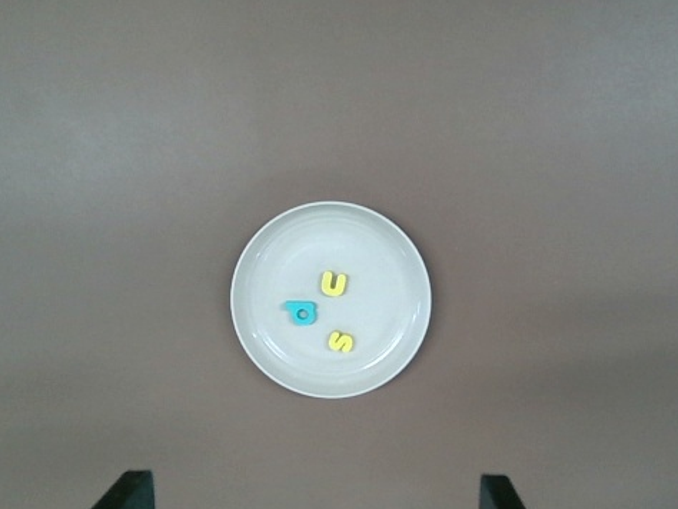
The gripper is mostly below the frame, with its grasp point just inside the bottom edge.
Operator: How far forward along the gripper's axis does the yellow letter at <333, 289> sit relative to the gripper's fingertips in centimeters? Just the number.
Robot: 40.3
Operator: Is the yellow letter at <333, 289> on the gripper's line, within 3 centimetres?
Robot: Yes.
